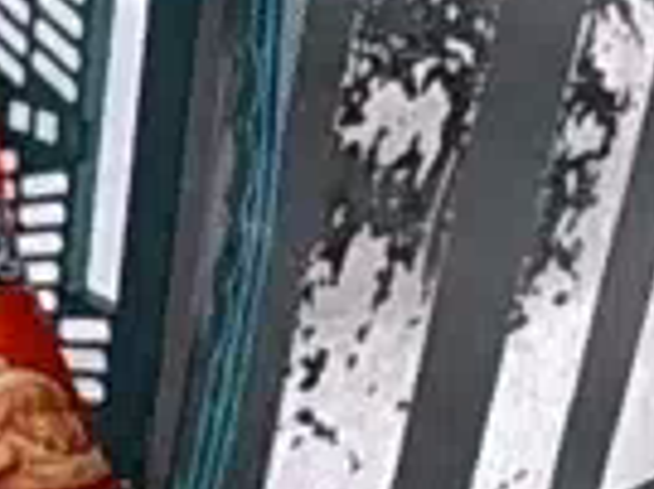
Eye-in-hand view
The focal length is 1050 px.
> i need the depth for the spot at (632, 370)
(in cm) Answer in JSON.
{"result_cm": 298.9}
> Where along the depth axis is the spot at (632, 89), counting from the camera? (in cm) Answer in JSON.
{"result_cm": 249.2}
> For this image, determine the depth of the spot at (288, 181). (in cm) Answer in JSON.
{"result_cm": 166.2}
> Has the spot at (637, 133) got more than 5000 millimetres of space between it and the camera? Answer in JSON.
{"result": false}
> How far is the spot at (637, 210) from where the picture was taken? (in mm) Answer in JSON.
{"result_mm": 2698}
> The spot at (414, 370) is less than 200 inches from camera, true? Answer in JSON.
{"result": true}
